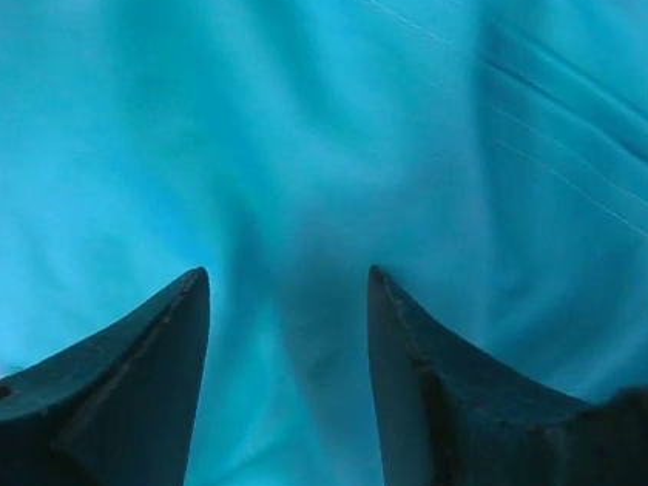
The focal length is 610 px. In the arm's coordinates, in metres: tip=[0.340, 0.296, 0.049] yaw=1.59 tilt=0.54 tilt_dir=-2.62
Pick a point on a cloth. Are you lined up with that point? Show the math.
Cloth: pixel (477, 68)
Spot straight below the gripper: (312, 241)
Gap right in the image ~ 0.040 m
Gap up in the image ~ 0.049 m
Image right, in the arm's axes = (cos(yaw), sin(yaw)) = (cos(1.59), sin(1.59)) = (-0.019, 1.000)
Image up, in the arm's axes = (-sin(yaw), cos(yaw)) = (-1.000, -0.019)
Move = gap right * image right + gap up * image up = 0.040 * (-0.019, 1.000) + 0.049 * (-1.000, -0.019) = (-0.050, 0.039) m
New position = tip + move = (0.340, 0.296) + (-0.050, 0.039) = (0.290, 0.335) m
Length of the move = sqrt((-0.050)**2 + 0.039**2) = 0.063 m
Lined up (within 0.02 m)? 0.063 >= 0.02, so no
